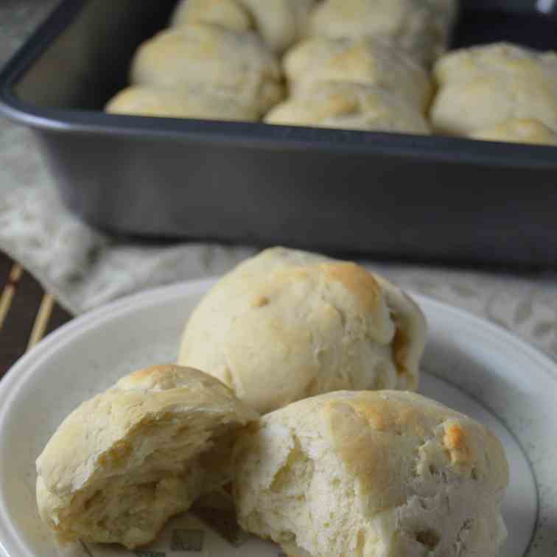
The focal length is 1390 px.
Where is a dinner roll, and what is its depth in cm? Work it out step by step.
Position in the image: (304, 329)
Endpoints: (185, 329), (424, 331)
Size in pixels = √((424 - 185)² + (331 - 329)²) = 239 px
Actual size ≈ 7.0 cm
Distance = focal length · actual size / size in pixels = 1390 · 7.0 / 239 = 40.7 cm
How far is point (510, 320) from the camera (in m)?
0.495
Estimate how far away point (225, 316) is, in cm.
41.3
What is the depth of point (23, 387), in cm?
41.2
